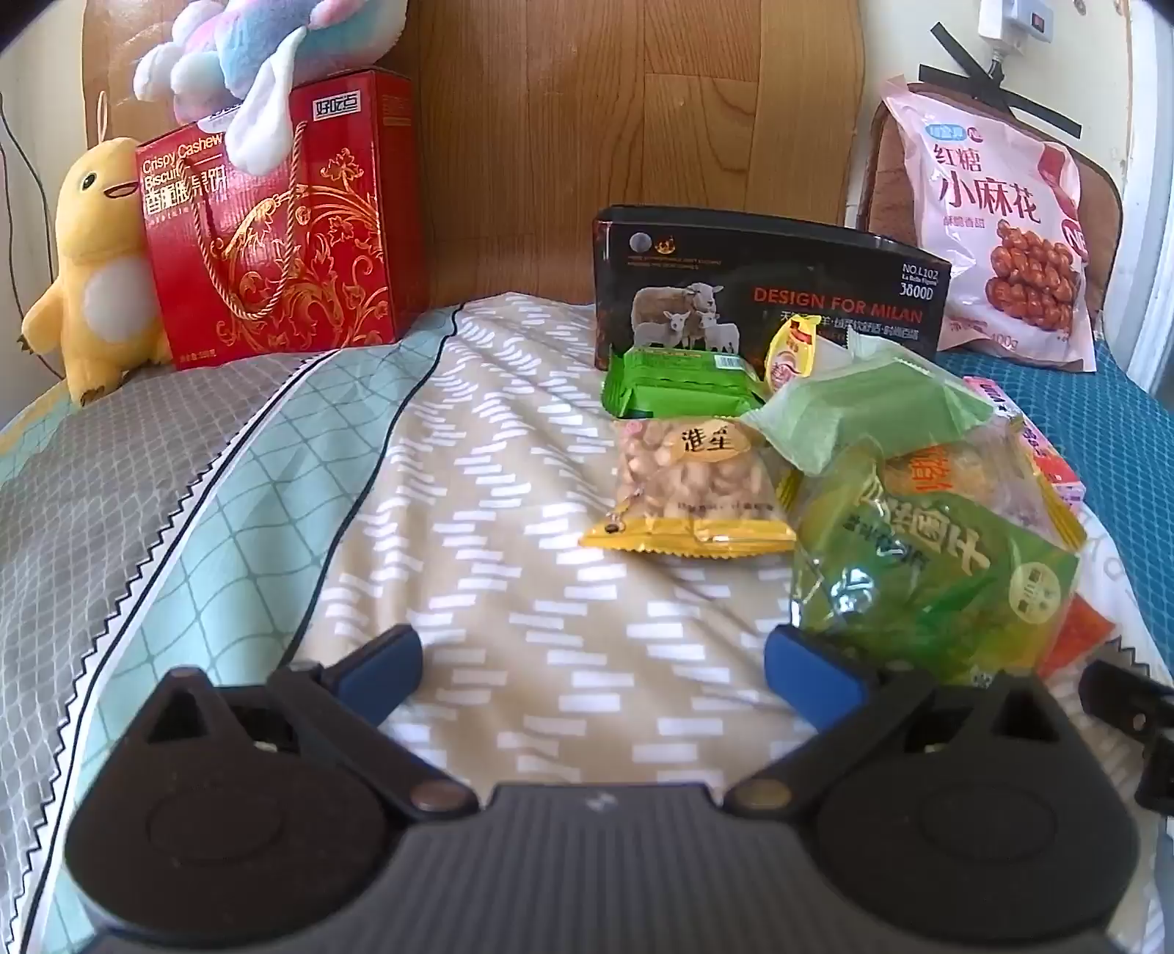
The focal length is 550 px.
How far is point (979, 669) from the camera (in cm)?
12.5
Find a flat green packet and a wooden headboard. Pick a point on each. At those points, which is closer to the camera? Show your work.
Flat green packet: pixel (679, 379), depth ~ 24.8 cm
Wooden headboard: pixel (624, 111), depth ~ 34.8 cm
Comparison: 24.8 < 34.8
Closer: flat green packet
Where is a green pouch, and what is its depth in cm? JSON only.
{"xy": [932, 573], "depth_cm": 13.2}
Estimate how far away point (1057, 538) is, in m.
0.127
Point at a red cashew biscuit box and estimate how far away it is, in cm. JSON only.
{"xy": [294, 228], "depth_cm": 29.8}
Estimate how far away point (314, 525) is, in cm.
19.0
